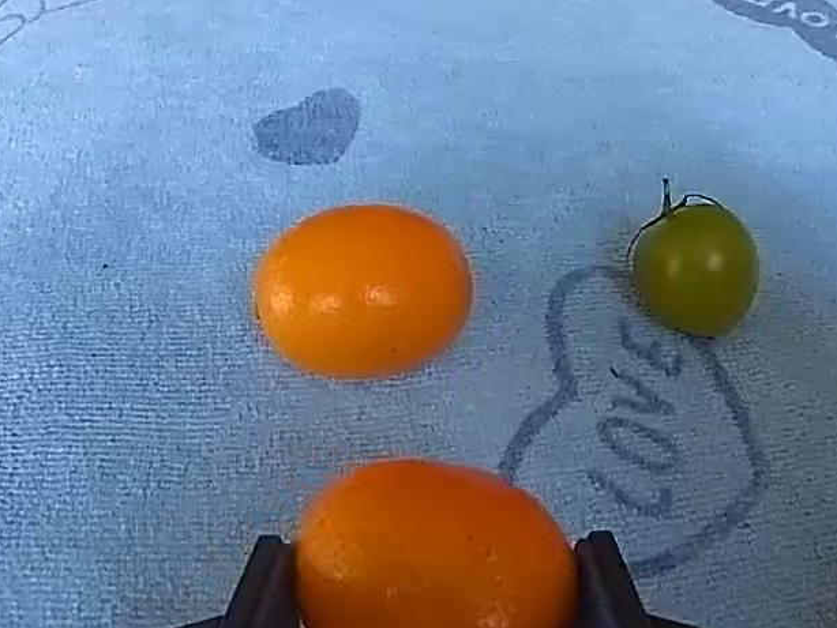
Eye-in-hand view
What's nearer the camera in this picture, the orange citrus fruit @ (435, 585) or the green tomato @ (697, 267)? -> orange citrus fruit
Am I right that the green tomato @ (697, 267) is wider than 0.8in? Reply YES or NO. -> YES
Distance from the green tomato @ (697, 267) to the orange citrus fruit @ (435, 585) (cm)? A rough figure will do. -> 10
